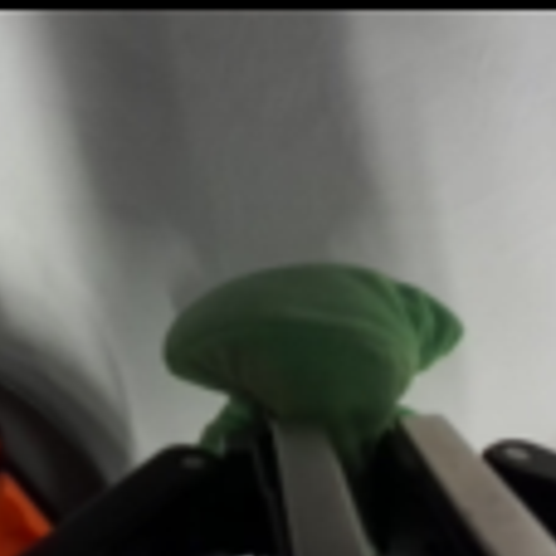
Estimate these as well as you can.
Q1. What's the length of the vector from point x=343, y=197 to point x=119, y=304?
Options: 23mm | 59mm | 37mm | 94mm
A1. 94mm

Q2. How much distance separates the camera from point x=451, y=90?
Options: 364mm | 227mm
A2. 227mm

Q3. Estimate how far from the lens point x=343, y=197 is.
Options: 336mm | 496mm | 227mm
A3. 227mm

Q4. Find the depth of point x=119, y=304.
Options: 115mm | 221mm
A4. 221mm

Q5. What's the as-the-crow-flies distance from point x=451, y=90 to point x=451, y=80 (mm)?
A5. 3mm

